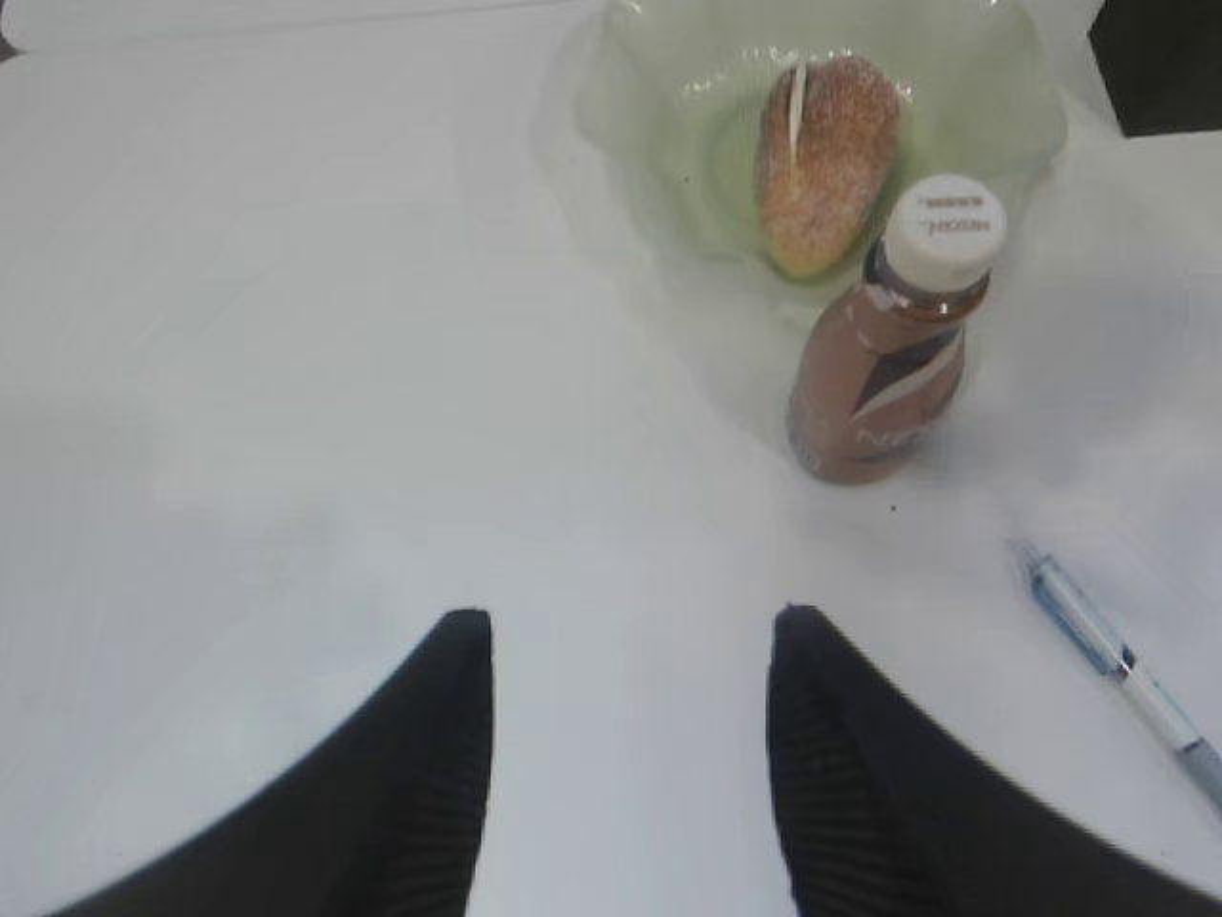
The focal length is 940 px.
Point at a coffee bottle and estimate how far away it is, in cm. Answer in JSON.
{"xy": [881, 371], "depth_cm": 31.7}
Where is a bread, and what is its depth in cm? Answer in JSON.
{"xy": [829, 134], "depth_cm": 40.7}
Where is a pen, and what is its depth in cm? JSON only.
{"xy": [1051, 583], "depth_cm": 37.9}
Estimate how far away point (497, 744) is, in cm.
37.3
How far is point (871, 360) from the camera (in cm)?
31.6
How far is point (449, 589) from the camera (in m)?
0.399
